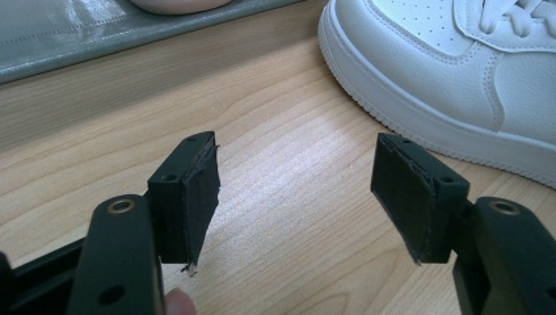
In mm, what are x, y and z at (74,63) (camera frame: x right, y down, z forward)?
(-126, -58, 175)

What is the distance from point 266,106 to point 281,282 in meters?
0.11

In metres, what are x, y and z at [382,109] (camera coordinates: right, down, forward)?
(0.071, -0.033, 0.193)

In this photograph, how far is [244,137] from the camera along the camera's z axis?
17.3 cm

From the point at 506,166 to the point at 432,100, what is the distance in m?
0.08

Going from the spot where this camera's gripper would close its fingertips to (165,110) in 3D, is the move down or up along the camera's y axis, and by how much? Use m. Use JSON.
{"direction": "up", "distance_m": 0.024}

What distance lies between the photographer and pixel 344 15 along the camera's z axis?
0.18 m

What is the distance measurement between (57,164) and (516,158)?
269 millimetres

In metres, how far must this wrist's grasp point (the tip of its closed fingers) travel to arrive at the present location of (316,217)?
0.06

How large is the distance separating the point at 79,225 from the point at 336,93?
0.17m

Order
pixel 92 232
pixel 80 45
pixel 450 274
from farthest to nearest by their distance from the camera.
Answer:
pixel 80 45, pixel 450 274, pixel 92 232

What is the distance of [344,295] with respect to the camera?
139 millimetres

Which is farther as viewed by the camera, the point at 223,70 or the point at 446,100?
the point at 223,70

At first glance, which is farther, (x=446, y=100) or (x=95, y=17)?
(x=95, y=17)

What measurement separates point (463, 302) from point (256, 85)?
0.16 m

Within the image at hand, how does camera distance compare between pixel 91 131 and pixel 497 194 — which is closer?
pixel 91 131

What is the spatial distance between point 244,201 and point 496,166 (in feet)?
0.57

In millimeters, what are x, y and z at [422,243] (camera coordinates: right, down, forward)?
(41, 24, 80)

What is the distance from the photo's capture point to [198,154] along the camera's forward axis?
89mm

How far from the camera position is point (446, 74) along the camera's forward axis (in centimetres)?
16.4

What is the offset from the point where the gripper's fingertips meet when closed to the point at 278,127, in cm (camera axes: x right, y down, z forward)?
(-0.4, -1.4, 7.4)

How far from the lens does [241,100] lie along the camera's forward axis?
0.19 metres

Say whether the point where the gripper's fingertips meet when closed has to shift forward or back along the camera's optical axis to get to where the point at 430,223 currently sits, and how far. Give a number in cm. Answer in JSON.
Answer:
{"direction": "back", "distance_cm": 3.1}

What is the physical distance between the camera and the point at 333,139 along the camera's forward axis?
0.608ft

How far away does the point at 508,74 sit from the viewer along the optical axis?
0.16 metres

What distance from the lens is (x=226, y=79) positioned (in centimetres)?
19.3

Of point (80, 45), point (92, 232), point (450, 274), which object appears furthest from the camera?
point (80, 45)
